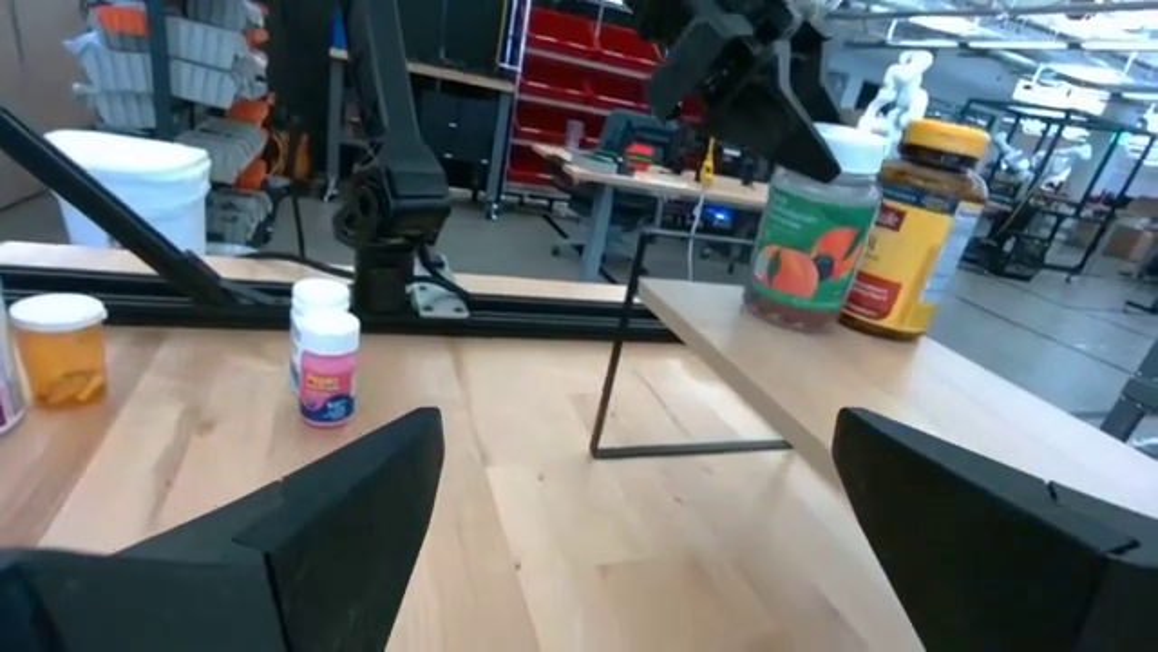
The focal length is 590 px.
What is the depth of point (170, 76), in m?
2.063
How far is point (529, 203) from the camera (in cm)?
416.8
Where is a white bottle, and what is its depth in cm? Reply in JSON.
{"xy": [319, 292], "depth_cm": 43.3}
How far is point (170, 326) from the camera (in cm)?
50.1
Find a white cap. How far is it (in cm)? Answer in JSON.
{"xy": [49, 314], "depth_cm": 36.3}
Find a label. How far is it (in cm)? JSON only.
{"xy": [815, 232], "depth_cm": 33.2}
